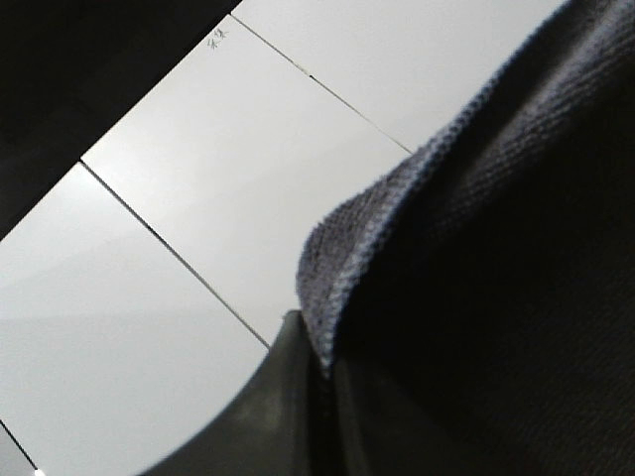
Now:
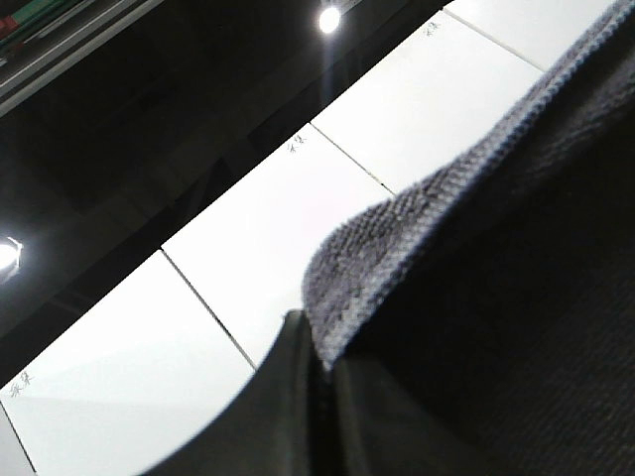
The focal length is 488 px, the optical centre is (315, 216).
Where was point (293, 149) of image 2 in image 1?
[214, 44]
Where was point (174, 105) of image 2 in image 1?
[97, 19]
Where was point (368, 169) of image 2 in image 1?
[296, 60]
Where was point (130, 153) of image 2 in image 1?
[56, 76]
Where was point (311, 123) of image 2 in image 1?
[231, 14]
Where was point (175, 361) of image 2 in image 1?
[110, 273]
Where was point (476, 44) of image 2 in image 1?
out of view
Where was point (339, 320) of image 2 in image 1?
moved
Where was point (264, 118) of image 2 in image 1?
[199, 28]
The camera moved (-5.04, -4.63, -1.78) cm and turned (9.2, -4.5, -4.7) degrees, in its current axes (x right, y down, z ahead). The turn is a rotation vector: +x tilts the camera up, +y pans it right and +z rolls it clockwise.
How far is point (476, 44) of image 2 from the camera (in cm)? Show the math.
In image 1: out of view, so can't triangulate
Depth ≈ 107.3 cm
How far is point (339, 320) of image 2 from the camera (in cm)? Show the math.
In image 1: it moved, so can't triangulate
Depth ≈ 10.1 cm
